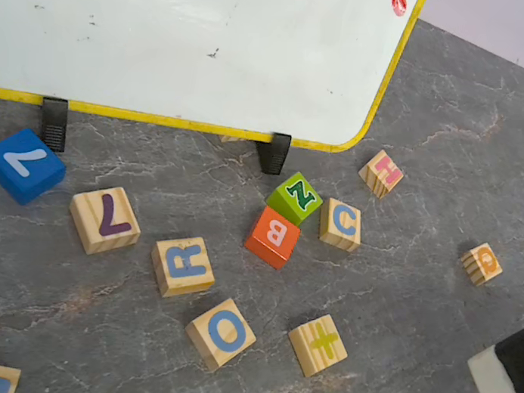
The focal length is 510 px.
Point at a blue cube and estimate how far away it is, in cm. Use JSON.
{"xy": [22, 165], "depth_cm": 28.4}
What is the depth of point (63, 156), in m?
0.315
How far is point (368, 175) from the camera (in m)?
0.447
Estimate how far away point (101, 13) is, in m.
0.287
